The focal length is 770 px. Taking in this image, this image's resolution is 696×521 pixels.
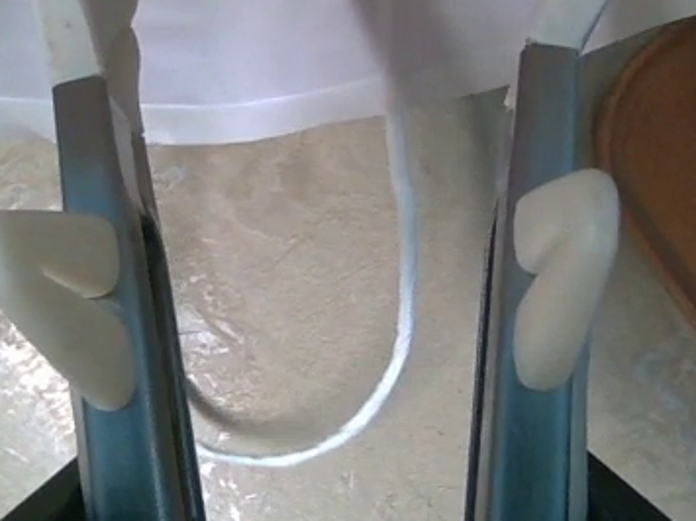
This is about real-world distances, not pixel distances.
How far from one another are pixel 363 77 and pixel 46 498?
0.504 feet

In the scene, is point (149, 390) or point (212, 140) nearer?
point (149, 390)

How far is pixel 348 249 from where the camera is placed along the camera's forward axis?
215 mm

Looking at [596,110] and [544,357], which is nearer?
[544,357]

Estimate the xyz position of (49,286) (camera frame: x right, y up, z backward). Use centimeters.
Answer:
(-2.9, -0.3, -7.5)

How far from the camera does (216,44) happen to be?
0.203 m

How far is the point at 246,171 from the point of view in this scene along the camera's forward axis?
21.4 centimetres

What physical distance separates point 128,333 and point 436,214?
14.3cm

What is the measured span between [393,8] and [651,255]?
9.6 centimetres

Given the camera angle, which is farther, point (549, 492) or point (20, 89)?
point (20, 89)

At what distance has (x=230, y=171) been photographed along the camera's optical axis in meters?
0.214

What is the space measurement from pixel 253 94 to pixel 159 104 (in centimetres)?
2.6

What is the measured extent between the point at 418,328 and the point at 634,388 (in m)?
0.062

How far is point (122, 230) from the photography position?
8.4 centimetres

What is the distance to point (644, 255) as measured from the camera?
21.0 cm

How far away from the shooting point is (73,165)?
8.7 centimetres

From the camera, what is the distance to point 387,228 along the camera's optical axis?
0.214 m

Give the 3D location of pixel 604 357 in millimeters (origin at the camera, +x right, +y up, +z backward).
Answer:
(71, -26, -216)

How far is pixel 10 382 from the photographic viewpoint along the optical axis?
21.9 centimetres

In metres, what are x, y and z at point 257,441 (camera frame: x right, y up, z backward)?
(-0.026, -0.051, -0.219)

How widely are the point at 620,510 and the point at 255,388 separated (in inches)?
5.93
